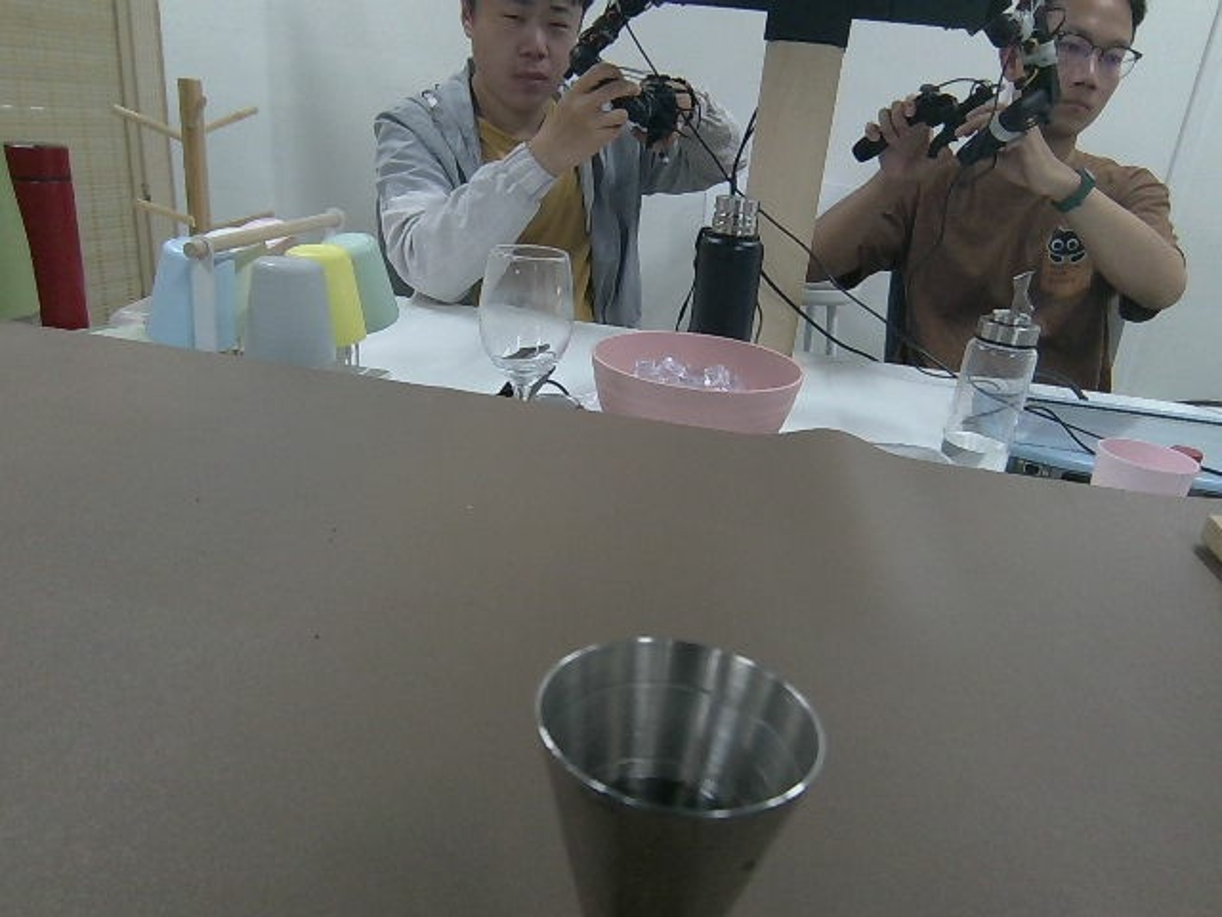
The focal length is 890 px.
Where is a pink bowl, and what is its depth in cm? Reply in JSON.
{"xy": [753, 362], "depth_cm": 87.2}
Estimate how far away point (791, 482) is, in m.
0.546
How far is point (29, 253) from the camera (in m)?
0.784
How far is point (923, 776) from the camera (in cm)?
30.9
